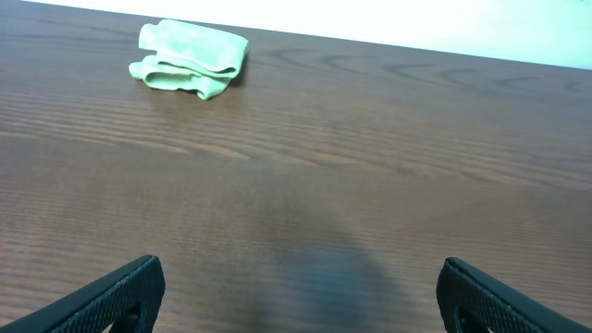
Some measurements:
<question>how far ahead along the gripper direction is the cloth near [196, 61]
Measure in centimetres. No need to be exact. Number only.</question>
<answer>32</answer>
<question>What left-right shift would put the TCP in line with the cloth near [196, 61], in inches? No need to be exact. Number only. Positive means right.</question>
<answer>-5</answer>
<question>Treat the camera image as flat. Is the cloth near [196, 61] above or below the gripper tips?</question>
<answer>above</answer>
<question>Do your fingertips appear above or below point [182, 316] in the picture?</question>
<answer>above</answer>
